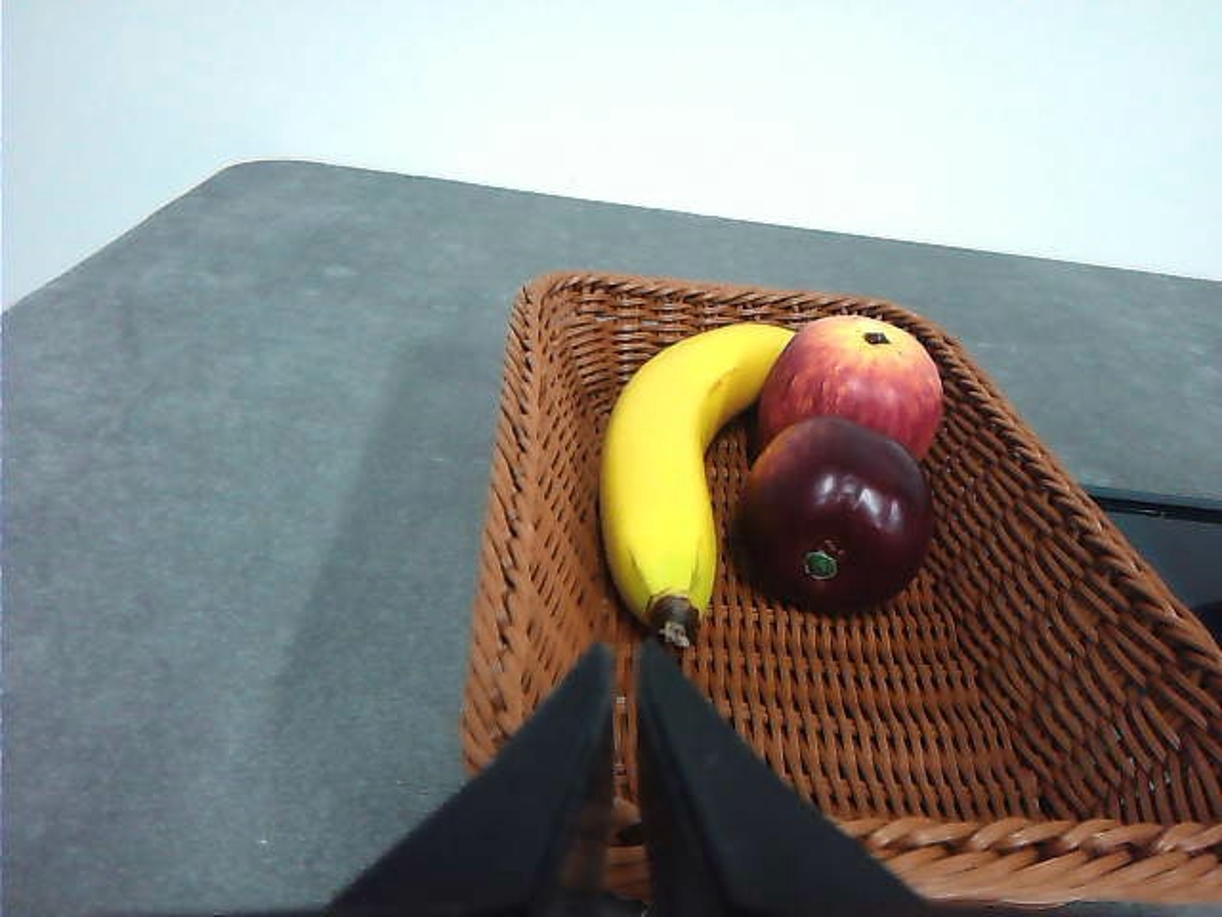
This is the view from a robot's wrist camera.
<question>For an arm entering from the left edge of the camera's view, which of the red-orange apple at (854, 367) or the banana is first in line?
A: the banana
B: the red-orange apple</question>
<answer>A</answer>
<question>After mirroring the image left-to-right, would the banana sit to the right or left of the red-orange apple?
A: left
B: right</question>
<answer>B</answer>
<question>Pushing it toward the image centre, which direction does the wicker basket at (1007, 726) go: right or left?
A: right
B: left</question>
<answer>B</answer>
